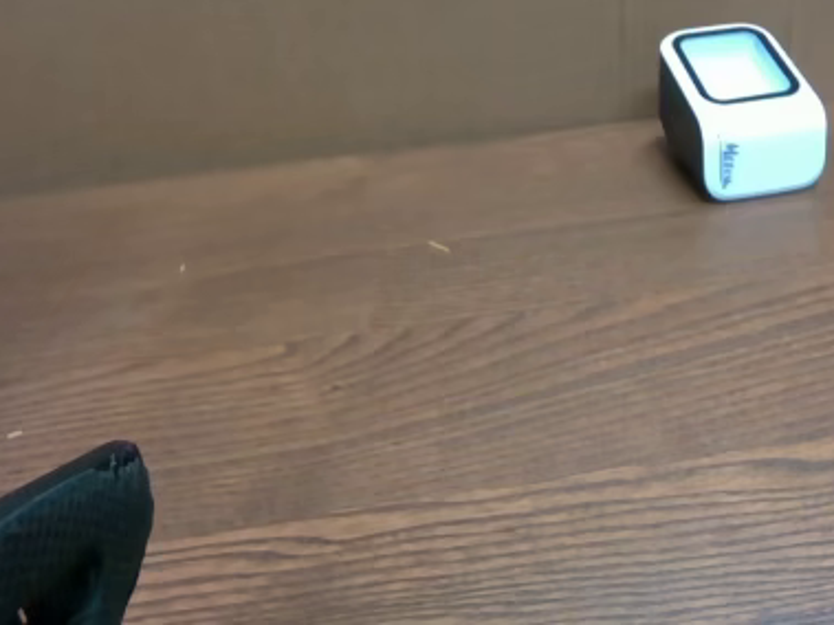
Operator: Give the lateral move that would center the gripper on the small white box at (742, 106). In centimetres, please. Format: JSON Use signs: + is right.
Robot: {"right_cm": 15.1}
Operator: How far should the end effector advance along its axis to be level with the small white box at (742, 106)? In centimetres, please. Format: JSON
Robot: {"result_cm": 39.8}
